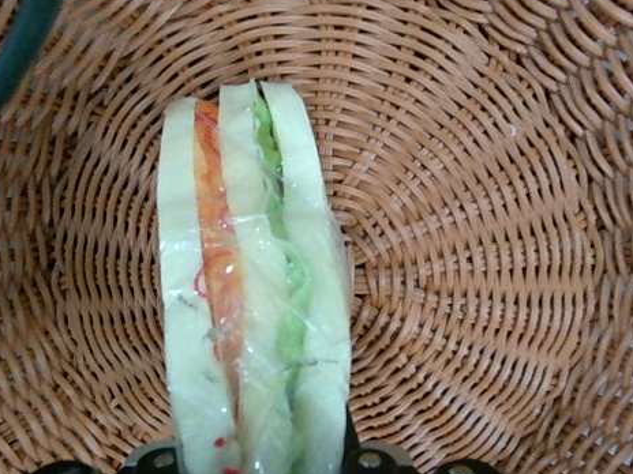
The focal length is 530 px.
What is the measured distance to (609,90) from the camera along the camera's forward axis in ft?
0.56

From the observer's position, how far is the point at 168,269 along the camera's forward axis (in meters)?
0.12

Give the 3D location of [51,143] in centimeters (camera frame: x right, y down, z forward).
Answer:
(-10.3, -3.6, 20.6)

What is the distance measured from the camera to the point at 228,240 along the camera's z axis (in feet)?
0.41

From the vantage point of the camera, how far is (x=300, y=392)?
118mm

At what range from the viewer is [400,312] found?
20.6cm

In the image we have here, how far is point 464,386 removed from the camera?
205mm

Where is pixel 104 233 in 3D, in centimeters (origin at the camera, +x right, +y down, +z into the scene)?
(-8.5, -0.1, 21.2)

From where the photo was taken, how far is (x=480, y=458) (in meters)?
0.21

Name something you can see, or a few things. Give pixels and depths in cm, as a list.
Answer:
- sandwich [254,350]: 11.7 cm

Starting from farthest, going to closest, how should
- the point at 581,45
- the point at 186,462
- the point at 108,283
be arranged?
the point at 108,283 > the point at 581,45 > the point at 186,462

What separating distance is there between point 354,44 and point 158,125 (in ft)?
0.26

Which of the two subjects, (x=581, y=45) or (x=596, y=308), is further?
(x=596, y=308)

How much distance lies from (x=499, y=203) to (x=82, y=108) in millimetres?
162

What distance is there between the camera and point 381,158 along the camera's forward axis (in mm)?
200

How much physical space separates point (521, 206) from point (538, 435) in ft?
0.30

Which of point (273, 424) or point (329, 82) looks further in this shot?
point (329, 82)

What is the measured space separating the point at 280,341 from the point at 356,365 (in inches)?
3.95
